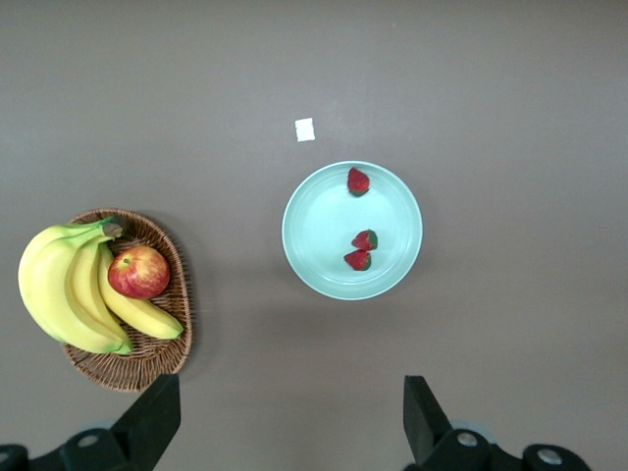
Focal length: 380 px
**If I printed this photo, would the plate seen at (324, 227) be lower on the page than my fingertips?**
no

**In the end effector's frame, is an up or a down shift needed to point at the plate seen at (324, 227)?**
up

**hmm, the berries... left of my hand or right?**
right

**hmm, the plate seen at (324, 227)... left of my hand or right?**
right

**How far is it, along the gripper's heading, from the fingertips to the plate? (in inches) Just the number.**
15.6

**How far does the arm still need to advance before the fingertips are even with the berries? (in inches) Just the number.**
14.9

